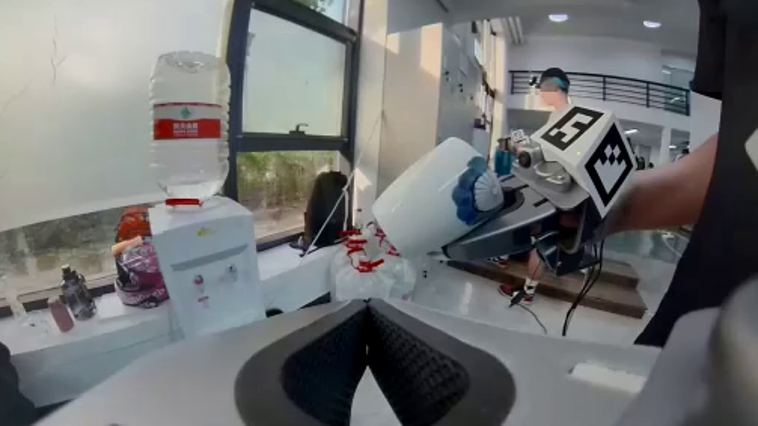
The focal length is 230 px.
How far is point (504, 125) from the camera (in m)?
6.348
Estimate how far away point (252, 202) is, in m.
1.381
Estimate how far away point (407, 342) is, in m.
0.067
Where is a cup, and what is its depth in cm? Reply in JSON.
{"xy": [448, 191], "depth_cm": 16.5}
